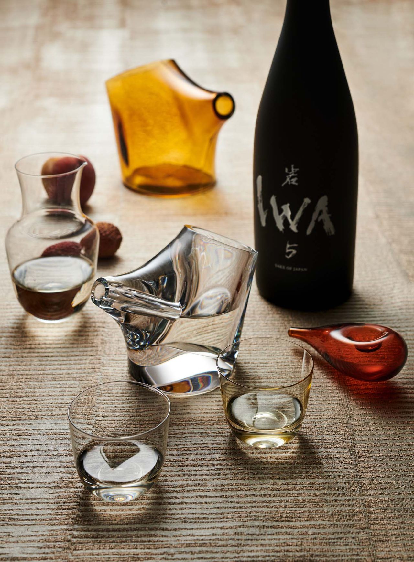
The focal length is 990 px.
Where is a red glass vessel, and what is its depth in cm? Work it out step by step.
Position in the image: (357, 349)
Endpoints: (287, 332), (405, 360)
Apparent size = √((405 - 287)² + (360 - 332)²) = 121 px
Actual size ≈ 8.7 cm
Depth = focal length · actual size / apparent size = 990 · 8.7 / 121 = 71.2 cm
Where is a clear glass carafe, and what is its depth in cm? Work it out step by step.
Position in the image: (51, 240)
Endpoints: (49, 152), (53, 321)
Apparent size = √((53 - 49)² + (321 - 152)²) = 169 px
Actual size ≈ 13.5 cm
Depth = focal length · actual size / apparent size = 990 · 13.5 / 169 = 79.1 cm
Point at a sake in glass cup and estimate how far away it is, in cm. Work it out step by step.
Position in the image: (119, 438)
Endpoints: (114, 501), (124, 380)
Apparent size = √((124 - 114)² + (501 - 380)²) = 121 px
Actual size ≈ 7.5 cm
Depth = focal length · actual size / apparent size = 990 · 7.5 / 121 = 61.4 cm
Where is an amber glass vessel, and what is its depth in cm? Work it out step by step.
Position in the image: (166, 129)
Endpoints: (149, 64), (184, 194)
Apparent size = √((184 - 149)² + (194 - 64)²) = 135 px
Actual size ≈ 13.7 cm
Depth = focal length · actual size / apparent size = 990 · 13.7 / 135 = 100.5 cm
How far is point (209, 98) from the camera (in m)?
0.994
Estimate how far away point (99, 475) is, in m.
0.612
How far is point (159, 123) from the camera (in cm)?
100.7
